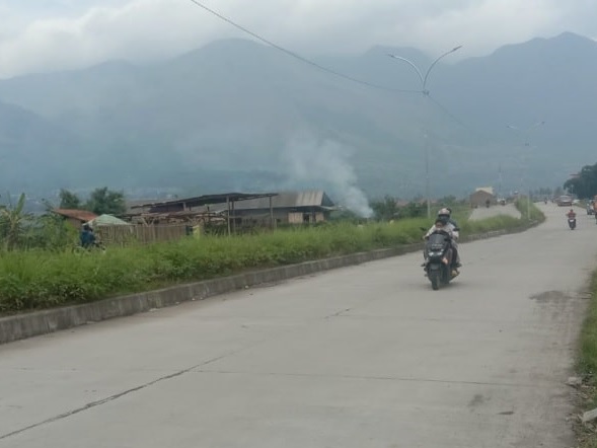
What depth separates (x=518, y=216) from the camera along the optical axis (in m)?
67.0

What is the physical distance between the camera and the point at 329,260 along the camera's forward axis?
22.7 metres

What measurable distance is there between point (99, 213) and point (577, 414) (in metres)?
40.1

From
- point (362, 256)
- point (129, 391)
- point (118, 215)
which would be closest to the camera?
point (129, 391)

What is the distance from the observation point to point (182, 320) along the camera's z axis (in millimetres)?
11738

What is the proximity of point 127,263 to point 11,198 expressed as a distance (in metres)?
5.11

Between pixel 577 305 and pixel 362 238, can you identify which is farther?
pixel 362 238

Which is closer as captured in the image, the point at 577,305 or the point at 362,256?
the point at 577,305

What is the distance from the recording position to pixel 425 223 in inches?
1322

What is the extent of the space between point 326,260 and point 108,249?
9474mm

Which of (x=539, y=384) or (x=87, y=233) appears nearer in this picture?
(x=539, y=384)

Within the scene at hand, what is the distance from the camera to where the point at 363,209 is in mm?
56464

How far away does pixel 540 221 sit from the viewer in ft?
221

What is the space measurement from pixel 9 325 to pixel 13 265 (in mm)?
1242

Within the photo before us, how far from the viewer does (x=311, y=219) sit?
44.9 metres

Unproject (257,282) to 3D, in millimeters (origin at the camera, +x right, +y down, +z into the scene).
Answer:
(-909, 1302, 18075)

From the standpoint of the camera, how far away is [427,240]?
15.7 m

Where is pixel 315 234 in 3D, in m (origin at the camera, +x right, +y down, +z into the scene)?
(0.50, 0.31, 23.78)

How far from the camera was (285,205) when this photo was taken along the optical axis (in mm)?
51478

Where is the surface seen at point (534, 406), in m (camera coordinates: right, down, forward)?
(1.80, 1.39, 6.26)

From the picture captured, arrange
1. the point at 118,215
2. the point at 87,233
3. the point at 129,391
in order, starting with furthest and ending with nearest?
the point at 118,215, the point at 87,233, the point at 129,391

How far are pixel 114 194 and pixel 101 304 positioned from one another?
115 ft

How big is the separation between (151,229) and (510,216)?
38.8 m
